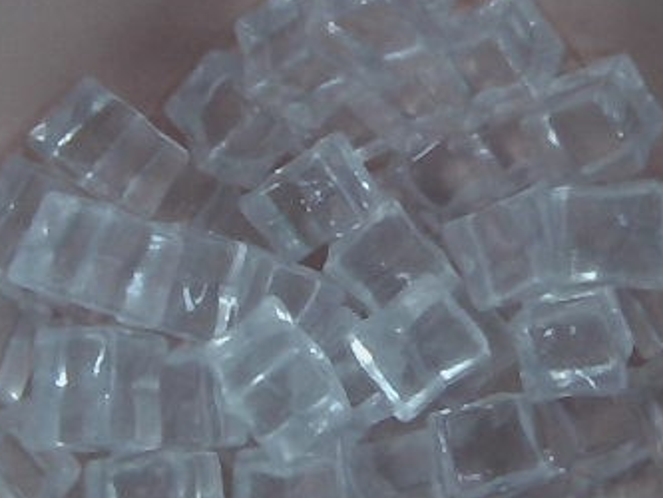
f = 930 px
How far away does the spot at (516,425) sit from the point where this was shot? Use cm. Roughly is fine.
21
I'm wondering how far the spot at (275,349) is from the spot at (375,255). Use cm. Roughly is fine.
3
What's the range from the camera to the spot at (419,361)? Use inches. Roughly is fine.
8
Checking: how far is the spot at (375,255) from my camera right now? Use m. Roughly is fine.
0.21
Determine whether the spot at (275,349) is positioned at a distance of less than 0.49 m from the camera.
yes
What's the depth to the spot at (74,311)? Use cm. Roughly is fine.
19
